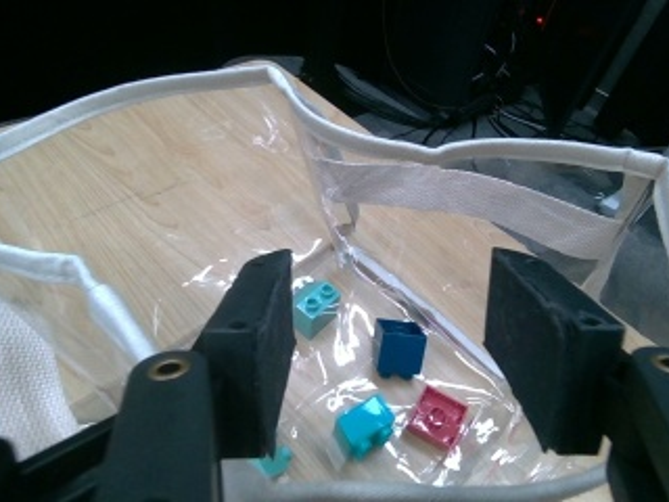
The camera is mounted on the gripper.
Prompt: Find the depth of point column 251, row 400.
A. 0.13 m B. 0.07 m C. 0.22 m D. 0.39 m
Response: B.

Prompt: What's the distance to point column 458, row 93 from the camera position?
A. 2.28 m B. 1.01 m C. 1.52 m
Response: C.

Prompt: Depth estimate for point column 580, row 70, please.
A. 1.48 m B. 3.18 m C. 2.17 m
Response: A.

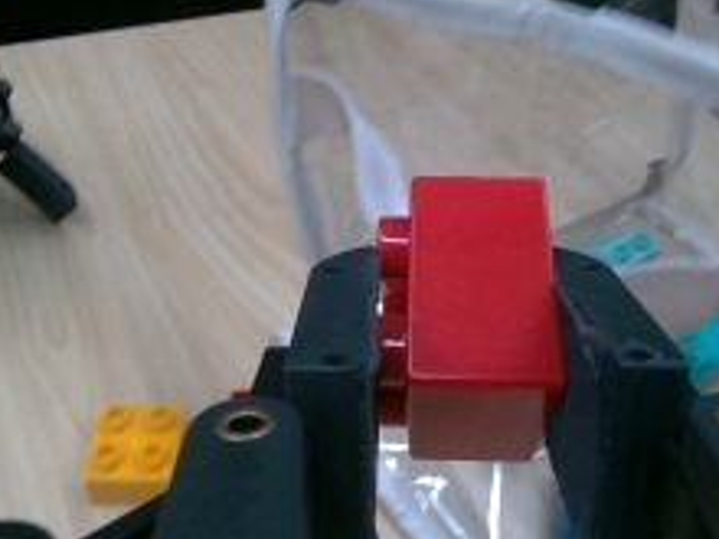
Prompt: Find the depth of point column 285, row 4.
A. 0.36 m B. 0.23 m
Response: B.

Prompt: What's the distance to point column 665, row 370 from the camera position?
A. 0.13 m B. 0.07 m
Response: B.

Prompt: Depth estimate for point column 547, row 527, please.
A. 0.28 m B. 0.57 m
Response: A.

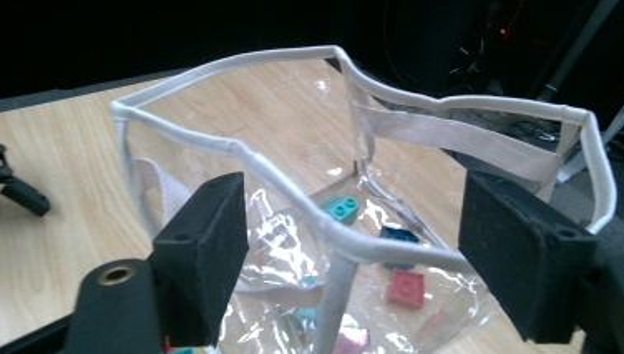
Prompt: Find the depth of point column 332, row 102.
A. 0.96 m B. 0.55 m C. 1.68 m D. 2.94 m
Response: B.

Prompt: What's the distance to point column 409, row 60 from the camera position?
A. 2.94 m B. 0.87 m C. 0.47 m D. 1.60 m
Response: D.

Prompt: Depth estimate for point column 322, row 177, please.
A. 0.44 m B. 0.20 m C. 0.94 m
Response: A.

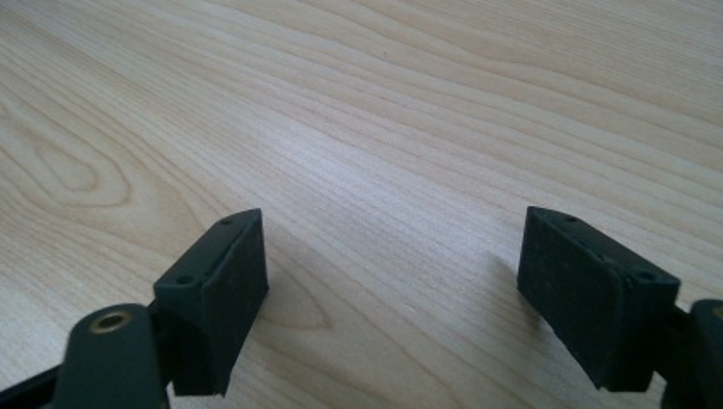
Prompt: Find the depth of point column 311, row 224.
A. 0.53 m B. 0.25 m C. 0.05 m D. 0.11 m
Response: D.

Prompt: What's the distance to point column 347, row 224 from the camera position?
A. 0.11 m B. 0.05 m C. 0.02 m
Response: A.

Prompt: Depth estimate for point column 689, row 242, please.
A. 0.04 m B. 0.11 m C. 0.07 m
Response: B.

